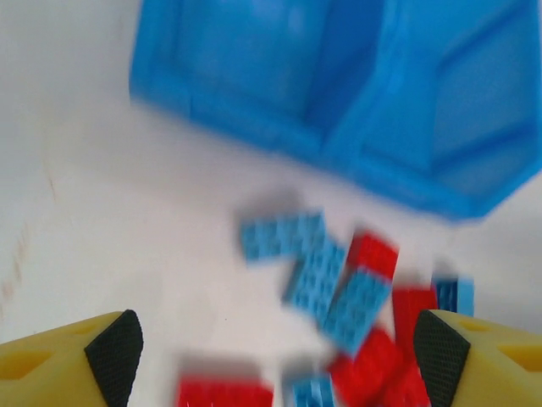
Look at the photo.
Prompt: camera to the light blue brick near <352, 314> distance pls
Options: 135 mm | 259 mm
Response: 259 mm

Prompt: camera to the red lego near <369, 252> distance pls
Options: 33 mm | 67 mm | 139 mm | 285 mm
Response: 285 mm

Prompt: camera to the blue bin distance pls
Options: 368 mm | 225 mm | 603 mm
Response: 368 mm

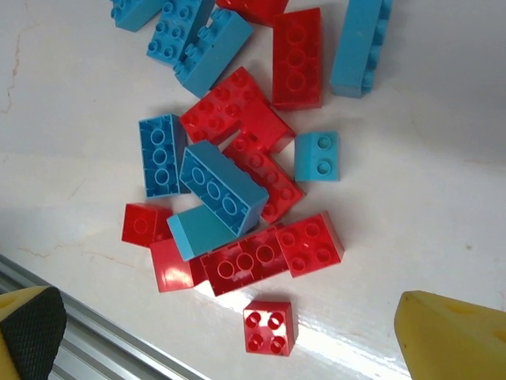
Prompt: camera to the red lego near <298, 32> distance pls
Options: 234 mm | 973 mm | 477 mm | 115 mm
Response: 234 mm

